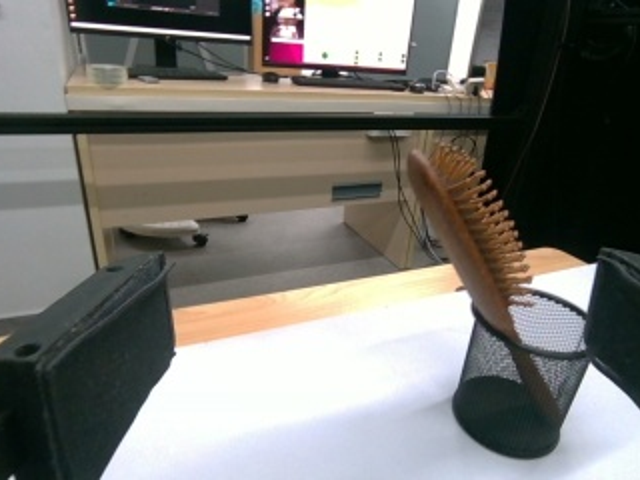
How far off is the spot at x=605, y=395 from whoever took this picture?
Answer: Roughly 38.2 centimeters.
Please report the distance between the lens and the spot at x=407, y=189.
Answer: Looks like 171.1 centimeters.
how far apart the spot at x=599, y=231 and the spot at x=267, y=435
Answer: Estimated: 150.8 centimeters.
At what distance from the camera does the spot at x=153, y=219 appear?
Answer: Looks like 141.6 centimeters.
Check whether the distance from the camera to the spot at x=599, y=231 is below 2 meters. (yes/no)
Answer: yes
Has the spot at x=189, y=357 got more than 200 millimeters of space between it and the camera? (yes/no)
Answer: yes
